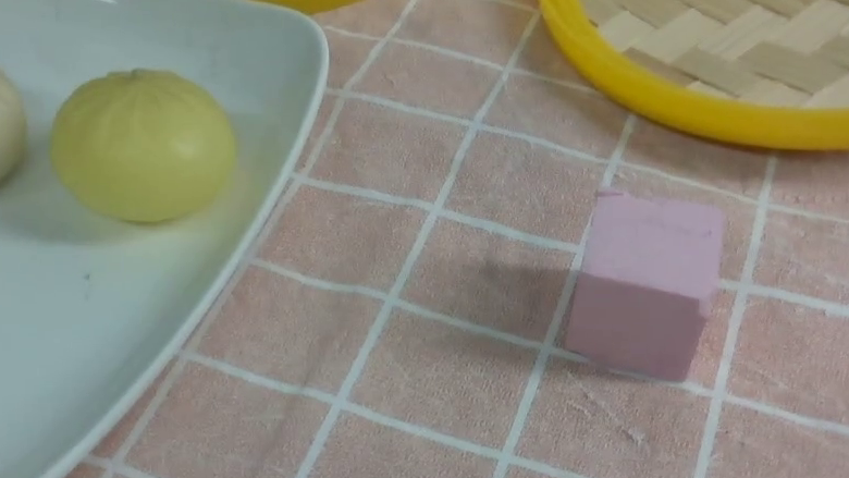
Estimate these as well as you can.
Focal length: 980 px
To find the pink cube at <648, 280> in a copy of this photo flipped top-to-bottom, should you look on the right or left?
right
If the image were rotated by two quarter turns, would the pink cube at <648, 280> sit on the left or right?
left
